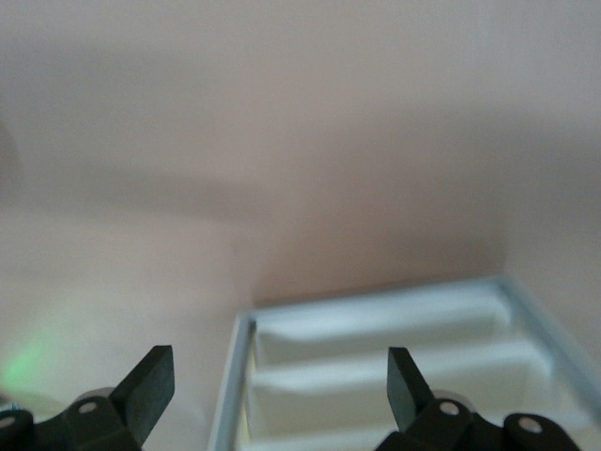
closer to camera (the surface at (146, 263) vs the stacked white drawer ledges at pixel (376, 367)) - the stacked white drawer ledges at pixel (376, 367)
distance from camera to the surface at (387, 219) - 34.5 centimetres
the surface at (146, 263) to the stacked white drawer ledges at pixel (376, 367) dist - 24.7 centimetres
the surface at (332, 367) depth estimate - 32.2 centimetres
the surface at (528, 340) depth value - 31.9 centimetres
